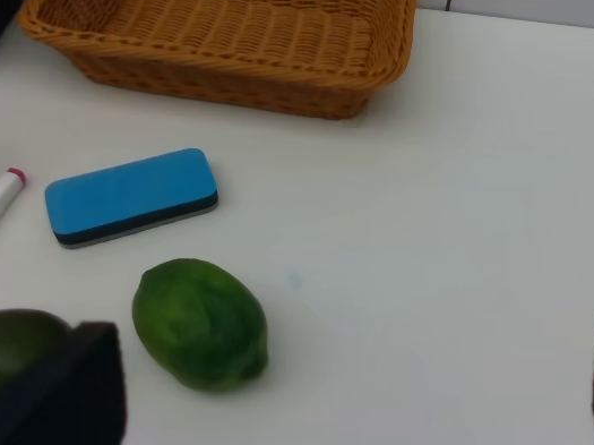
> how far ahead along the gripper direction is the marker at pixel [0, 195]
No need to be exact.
The marker at pixel [0, 195] is 33 cm ahead.
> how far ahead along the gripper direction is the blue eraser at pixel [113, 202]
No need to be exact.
The blue eraser at pixel [113, 202] is 32 cm ahead.
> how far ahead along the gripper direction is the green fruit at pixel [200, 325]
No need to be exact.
The green fruit at pixel [200, 325] is 20 cm ahead.
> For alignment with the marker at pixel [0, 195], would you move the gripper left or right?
From what I can see, left.
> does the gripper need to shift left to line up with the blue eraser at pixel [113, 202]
Yep
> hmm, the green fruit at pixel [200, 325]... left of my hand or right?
My answer: left.
